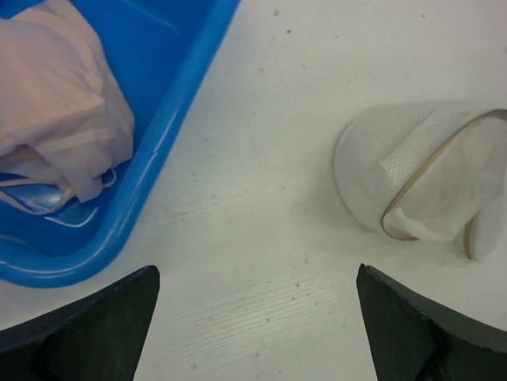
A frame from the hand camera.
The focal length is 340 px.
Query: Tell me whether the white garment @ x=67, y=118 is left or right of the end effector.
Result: left
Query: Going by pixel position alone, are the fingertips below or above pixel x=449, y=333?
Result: above
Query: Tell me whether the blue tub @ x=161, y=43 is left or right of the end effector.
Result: left
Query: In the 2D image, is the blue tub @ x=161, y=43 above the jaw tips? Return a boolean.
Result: true
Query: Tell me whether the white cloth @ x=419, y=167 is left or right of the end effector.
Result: right
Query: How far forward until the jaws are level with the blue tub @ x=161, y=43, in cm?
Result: around 28.8 cm
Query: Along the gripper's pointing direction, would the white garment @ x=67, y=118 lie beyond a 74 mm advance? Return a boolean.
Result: true
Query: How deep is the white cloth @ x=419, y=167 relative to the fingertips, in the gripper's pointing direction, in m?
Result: around 0.146 m
